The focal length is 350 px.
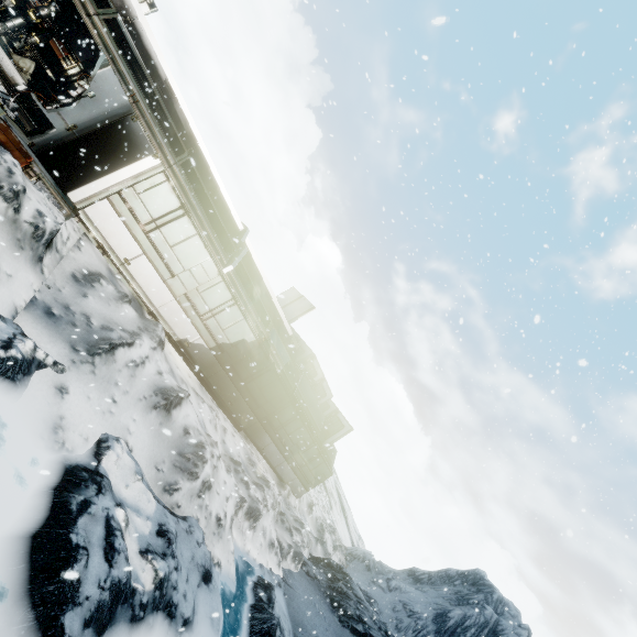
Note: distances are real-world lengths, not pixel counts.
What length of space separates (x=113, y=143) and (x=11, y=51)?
9.25m

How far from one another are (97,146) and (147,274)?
3.71m

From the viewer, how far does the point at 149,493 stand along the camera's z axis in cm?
694

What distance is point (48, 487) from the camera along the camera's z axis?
472 cm

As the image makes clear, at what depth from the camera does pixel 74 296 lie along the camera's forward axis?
7786 millimetres

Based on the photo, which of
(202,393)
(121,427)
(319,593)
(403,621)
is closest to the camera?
(121,427)

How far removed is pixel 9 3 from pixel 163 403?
14.9 meters

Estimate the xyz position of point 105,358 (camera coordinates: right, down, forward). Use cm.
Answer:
(-466, 87, 743)

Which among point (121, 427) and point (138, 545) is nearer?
point (138, 545)

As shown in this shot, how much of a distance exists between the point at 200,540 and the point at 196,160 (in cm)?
1187

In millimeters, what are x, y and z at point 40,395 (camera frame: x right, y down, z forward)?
(-4665, 1291, 5655)

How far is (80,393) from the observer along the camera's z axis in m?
6.53

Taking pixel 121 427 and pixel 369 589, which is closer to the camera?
pixel 121 427

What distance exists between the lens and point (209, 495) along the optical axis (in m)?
9.01

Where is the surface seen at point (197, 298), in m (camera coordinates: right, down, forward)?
(-4.34, -0.68, 12.33)

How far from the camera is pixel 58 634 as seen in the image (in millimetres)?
3560

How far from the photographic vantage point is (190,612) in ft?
20.1

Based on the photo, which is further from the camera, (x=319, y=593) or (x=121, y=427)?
(x=319, y=593)

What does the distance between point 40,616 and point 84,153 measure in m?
10.1

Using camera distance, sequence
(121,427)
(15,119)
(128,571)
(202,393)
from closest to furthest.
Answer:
1. (128,571)
2. (121,427)
3. (15,119)
4. (202,393)

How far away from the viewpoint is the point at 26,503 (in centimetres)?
440

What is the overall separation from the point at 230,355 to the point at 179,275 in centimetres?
387

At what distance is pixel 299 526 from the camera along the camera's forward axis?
1707 cm
